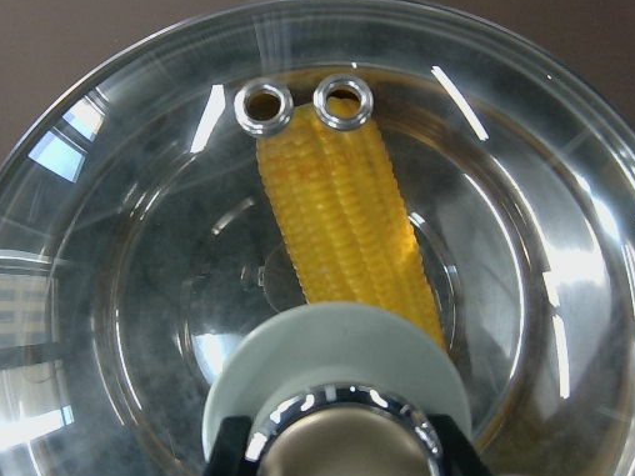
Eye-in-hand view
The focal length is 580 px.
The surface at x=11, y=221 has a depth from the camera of 0.179 meters.
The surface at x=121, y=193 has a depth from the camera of 0.206 meters.
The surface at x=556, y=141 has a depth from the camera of 0.190 meters.
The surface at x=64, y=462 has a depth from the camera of 0.204 meters.
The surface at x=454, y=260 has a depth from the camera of 0.266 meters.
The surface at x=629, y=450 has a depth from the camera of 0.204 meters.
